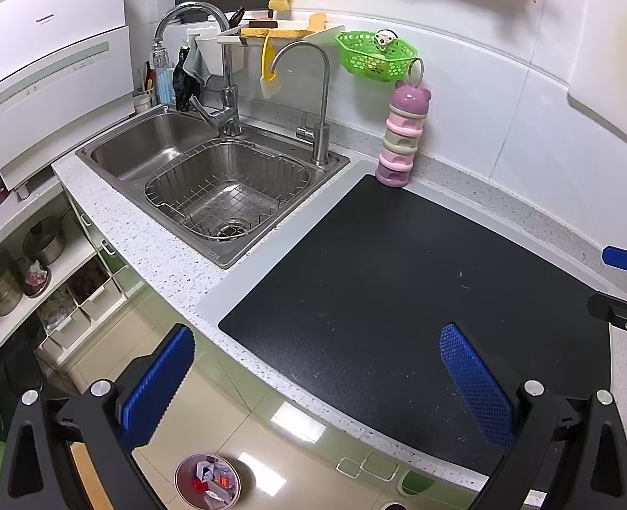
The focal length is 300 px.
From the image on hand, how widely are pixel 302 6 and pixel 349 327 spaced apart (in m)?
0.687

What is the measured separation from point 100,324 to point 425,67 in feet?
5.096

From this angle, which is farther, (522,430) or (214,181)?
(214,181)

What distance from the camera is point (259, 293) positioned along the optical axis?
0.407m

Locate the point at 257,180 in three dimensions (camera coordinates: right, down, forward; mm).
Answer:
(-146, -191, 738)

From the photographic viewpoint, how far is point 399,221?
528 millimetres

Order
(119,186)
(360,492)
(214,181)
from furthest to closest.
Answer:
(360,492) > (214,181) > (119,186)

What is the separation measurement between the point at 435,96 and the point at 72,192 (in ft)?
2.862

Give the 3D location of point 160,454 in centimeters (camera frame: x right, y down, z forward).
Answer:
(-59.2, 78.2, 84.3)

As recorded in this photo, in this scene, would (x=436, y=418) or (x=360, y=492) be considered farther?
(x=360, y=492)

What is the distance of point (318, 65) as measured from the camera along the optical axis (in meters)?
0.601

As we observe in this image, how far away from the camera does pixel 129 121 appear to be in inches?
31.63

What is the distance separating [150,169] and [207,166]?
0.329m

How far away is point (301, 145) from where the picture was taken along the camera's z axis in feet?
2.300

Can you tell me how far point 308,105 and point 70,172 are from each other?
2.311 feet

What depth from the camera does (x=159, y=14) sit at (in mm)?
727

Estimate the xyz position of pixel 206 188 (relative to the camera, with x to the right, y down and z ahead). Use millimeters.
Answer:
(-288, -176, 742)

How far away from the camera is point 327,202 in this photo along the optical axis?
0.552 m

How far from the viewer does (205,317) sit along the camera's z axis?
37.5cm

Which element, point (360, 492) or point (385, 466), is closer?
point (385, 466)

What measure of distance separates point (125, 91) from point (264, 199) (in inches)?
25.39

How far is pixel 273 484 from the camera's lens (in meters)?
0.827

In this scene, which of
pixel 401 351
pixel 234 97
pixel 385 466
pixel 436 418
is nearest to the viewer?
pixel 436 418
